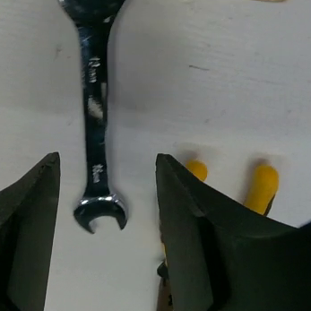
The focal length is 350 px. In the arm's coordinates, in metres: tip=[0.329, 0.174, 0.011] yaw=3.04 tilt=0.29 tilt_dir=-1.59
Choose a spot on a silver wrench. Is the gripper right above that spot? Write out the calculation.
Silver wrench: pixel (95, 119)
Going straight down, the gripper lands at: (107, 129)
Gap right in the image ≈ -0.006 m
Gap up in the image ≈ 0.005 m
Image right, in the arm's axes = (cos(yaw), sin(yaw)) = (cos(3.04), sin(3.04)) = (-0.995, 0.101)
Image up, in the arm's axes = (-sin(yaw), cos(yaw)) = (-0.101, -0.995)
Move = gap right × image right + gap up × image up = -0.006 × (-0.995, 0.101) + 0.005 × (-0.101, -0.995) = (0.005, -0.006) m
Goal = tip + move = (0.329, 0.174) + (0.005, -0.006) = (0.334, 0.168) m
Distance to move = √(0.005² + (-0.006)²) = 0.008 m
Lined up (within 0.02 m)? 0.008 < 0.02, so yes
